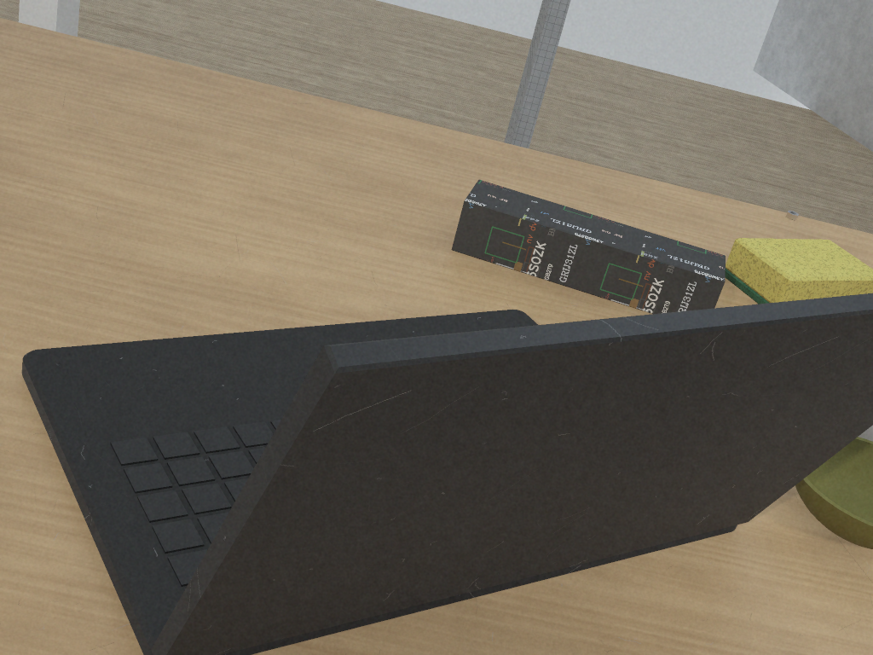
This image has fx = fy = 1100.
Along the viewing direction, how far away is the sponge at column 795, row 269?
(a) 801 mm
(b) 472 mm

(a)

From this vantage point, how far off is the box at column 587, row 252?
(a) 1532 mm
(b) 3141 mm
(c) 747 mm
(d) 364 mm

(c)

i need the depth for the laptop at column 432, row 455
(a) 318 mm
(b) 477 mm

(a)

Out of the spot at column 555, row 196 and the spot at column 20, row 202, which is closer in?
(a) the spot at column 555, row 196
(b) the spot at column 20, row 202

(b)

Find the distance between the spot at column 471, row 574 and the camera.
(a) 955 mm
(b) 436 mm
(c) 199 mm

(b)

